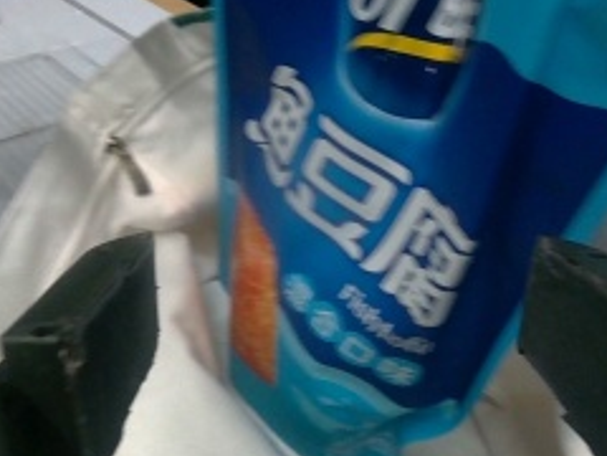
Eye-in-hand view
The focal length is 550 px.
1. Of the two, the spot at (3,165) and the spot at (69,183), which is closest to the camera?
The spot at (69,183).
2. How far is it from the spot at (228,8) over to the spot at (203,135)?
3.7 in.
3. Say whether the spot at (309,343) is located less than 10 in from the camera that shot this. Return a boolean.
True
